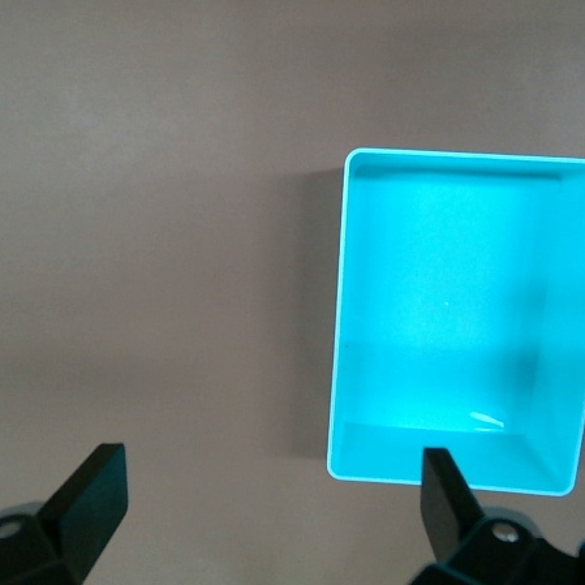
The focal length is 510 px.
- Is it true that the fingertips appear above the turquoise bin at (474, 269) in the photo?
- No.
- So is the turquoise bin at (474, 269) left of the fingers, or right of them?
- Right.
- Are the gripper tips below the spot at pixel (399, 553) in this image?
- No.
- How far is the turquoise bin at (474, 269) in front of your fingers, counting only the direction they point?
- 39 cm.
